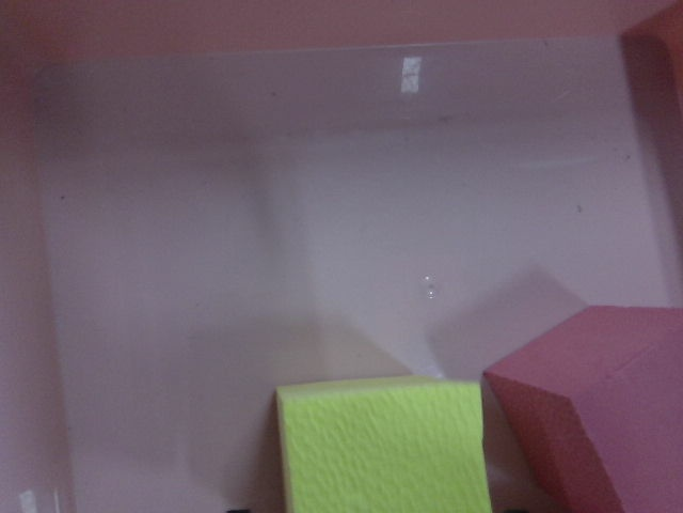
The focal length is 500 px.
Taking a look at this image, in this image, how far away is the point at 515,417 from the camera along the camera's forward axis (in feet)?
0.680

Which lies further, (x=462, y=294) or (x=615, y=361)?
(x=462, y=294)

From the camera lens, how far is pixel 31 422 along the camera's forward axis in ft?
0.537

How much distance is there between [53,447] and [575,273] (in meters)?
0.228

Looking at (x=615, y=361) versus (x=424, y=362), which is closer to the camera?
(x=615, y=361)

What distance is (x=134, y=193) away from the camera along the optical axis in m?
0.199

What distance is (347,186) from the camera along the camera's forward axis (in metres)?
0.216

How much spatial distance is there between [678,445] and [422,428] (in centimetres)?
9.2

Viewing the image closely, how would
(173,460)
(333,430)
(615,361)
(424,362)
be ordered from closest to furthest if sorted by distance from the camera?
(333,430) < (615,361) < (173,460) < (424,362)

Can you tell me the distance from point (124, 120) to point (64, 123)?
2.2cm

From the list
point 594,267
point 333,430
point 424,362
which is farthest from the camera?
point 594,267

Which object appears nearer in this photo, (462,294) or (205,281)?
(205,281)

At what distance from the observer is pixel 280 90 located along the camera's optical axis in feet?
0.702

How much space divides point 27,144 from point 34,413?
0.097 m

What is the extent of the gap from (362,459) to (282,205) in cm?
10.8

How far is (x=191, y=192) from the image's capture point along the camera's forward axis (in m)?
0.203

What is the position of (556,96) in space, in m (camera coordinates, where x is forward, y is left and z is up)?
(0.241, -0.104, 0.079)

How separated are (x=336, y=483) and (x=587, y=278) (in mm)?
158

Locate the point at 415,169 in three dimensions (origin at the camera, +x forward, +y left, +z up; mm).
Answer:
(223, -33, 40)

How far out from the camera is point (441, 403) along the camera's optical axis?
0.152 m

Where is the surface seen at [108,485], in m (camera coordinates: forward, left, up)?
(0.188, 0.089, -0.086)

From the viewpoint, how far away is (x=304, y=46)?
21.7cm

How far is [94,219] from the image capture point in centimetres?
19.5
